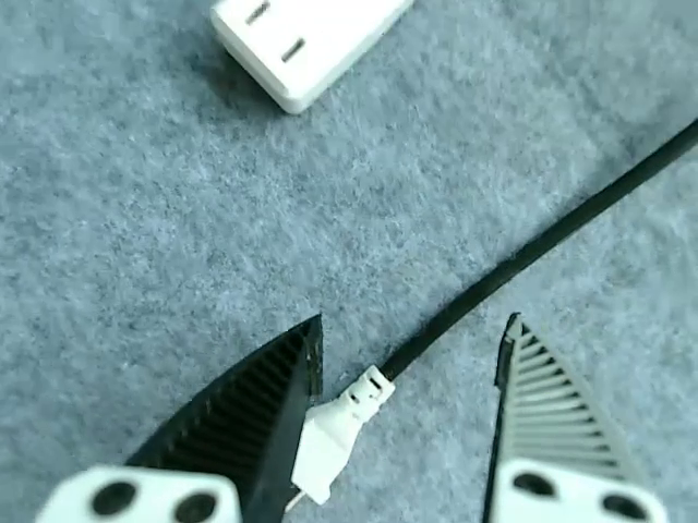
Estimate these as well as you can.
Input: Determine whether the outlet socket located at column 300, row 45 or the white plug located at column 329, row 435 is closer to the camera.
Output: The outlet socket.
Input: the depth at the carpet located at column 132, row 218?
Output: 13.7 cm.
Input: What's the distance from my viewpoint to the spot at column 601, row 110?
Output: 13.8 cm.
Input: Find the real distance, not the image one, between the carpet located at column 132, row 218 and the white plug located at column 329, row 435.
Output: 8.2 cm.
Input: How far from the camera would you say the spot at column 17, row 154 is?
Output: 13.4 cm.
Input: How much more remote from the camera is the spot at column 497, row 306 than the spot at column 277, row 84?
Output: 2.8 cm.
